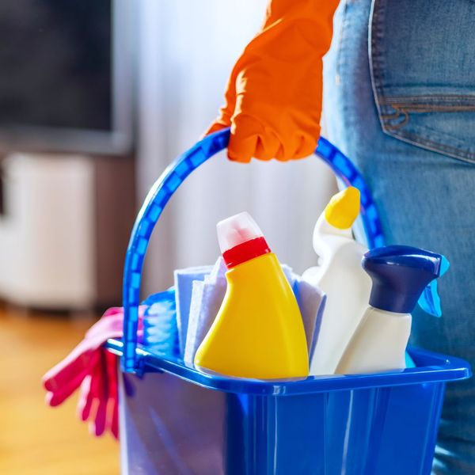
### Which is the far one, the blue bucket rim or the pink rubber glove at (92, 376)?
I'd go with the pink rubber glove.

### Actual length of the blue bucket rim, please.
I make the blue bucket rim about 33.7 centimeters.

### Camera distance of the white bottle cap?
Looks like 107.0 centimeters.

